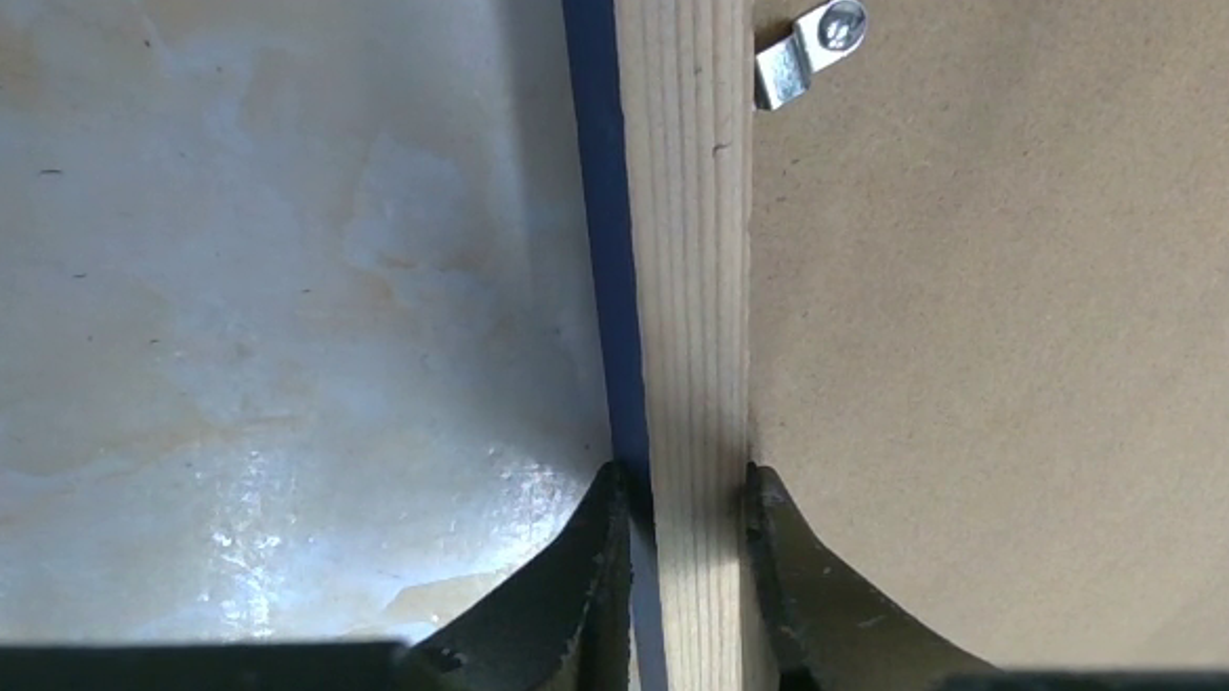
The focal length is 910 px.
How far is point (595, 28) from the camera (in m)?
0.099
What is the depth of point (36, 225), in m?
0.092
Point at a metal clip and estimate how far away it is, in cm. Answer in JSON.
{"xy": [828, 34], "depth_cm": 11.4}
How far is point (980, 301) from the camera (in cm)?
15.6
